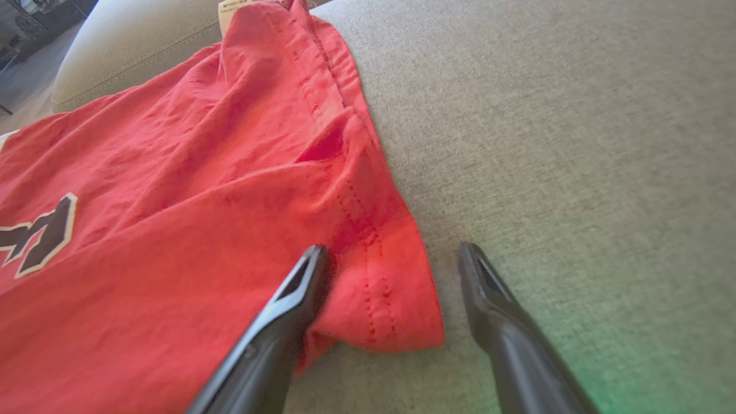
What's the camera's distance to point (365, 290)?
(1) 9.4 centimetres
(2) 4.5 centimetres
Answer: (1) 9.4 centimetres
Depth difference? point (358, 88) vs. point (527, 86).
(1) 2.5 centimetres
(2) 1.4 centimetres
Answer: (1) 2.5 centimetres
What is the true 3D distance from point (191, 296) to point (527, 86)?
(1) 26.5 centimetres
(2) 4.3 centimetres
(3) 7.9 centimetres
(4) 14.5 centimetres
Answer: (4) 14.5 centimetres
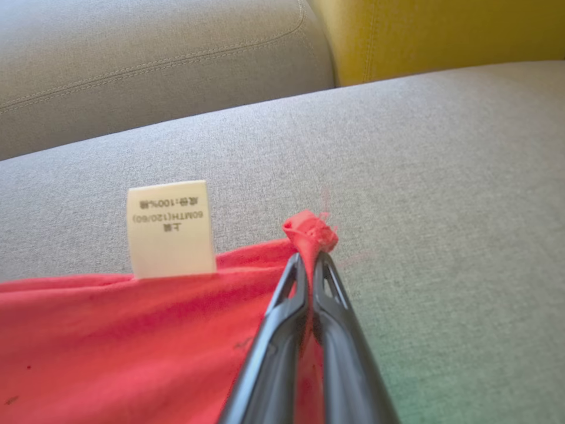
What's the camera's distance to point (500, 127)?
(1) 9.2 centimetres
(2) 19.2 centimetres
Answer: (2) 19.2 centimetres
Depth difference? point (201, 144) vs. point (66, 293).
(1) 13.9 centimetres
(2) 4.5 centimetres
(3) 7.9 centimetres
(4) 24.5 centimetres
Answer: (3) 7.9 centimetres
What is the true 3D distance from point (201, 144) to point (167, 67)?
(1) 38.7 centimetres
(2) 11.7 centimetres
(3) 70.4 centimetres
(4) 21.3 centimetres
Answer: (4) 21.3 centimetres
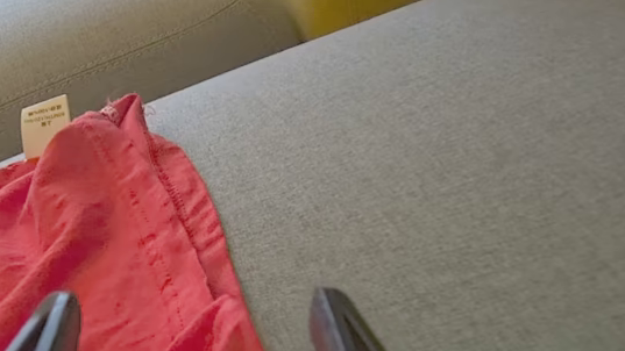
What's the camera's distance to point (54, 67)?
(1) 46.9 centimetres
(2) 21.9 centimetres
Answer: (1) 46.9 centimetres
Depth difference? point (430, 110) vs. point (324, 230).
(1) 4.5 centimetres
(2) 8.9 centimetres
Answer: (1) 4.5 centimetres
What is the true 3D distance from point (107, 260) to point (153, 43)?
(1) 75.1 centimetres
(2) 34.4 centimetres
(3) 164.1 centimetres
(4) 15.7 centimetres
Answer: (2) 34.4 centimetres
